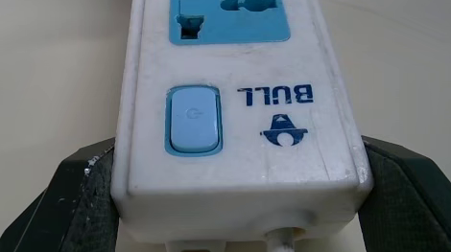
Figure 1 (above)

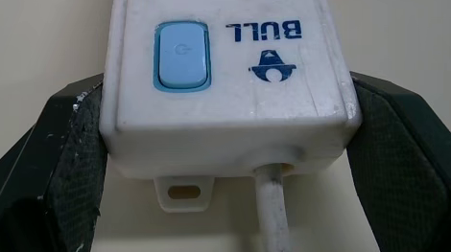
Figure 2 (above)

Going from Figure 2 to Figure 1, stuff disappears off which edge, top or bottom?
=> Bottom
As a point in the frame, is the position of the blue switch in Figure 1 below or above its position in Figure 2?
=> Below
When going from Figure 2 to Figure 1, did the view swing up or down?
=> Up
